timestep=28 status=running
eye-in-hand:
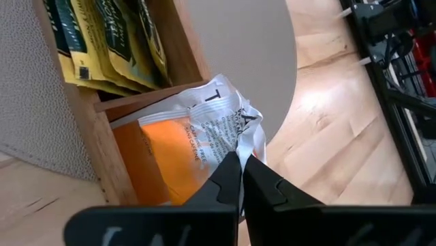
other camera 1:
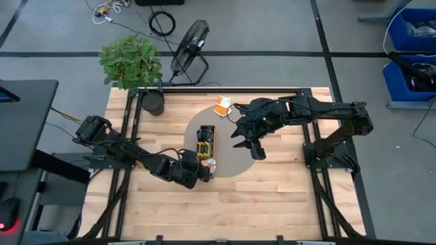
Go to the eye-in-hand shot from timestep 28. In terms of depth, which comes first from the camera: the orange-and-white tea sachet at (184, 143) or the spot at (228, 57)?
The orange-and-white tea sachet at (184, 143).
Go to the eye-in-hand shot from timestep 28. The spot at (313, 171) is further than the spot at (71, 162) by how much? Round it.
15 cm.
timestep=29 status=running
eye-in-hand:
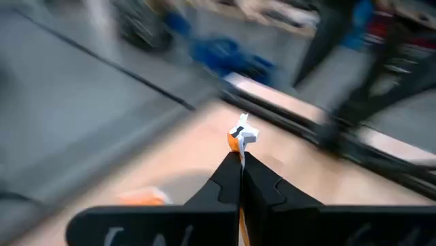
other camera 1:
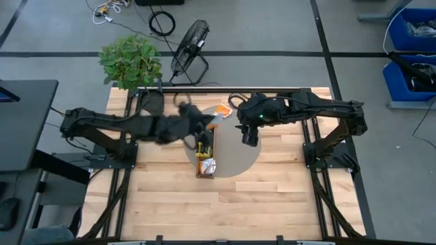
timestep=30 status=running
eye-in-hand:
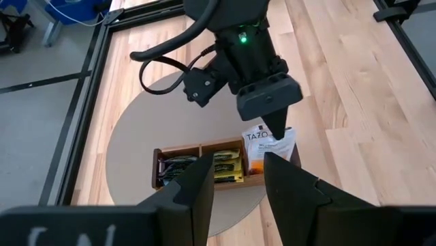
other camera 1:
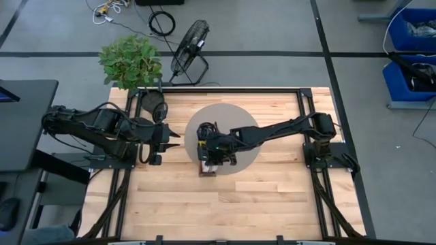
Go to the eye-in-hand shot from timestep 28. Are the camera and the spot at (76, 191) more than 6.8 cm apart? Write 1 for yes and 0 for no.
1
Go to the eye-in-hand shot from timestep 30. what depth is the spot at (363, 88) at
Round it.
43 cm.
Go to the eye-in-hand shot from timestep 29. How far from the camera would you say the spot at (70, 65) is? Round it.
242 cm.
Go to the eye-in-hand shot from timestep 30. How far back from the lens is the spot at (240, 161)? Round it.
36 cm.
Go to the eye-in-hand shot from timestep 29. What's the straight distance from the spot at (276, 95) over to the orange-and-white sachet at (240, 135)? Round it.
70 cm.
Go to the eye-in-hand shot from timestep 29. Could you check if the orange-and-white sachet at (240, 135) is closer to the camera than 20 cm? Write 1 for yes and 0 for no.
1
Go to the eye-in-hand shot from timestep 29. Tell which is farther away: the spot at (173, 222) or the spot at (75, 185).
The spot at (75, 185).
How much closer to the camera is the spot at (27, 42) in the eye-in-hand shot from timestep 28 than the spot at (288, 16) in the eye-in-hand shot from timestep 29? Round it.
171 cm.
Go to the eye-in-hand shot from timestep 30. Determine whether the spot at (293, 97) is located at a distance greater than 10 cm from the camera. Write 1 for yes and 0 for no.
1
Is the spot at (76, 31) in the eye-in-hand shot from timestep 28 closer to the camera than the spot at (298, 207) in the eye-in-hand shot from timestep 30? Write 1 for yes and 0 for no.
0
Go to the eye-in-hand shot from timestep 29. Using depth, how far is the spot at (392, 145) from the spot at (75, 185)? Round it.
81 cm.
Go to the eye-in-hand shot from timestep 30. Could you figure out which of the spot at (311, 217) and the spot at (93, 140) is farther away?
The spot at (93, 140).
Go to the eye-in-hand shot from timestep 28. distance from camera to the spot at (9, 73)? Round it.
13 cm.
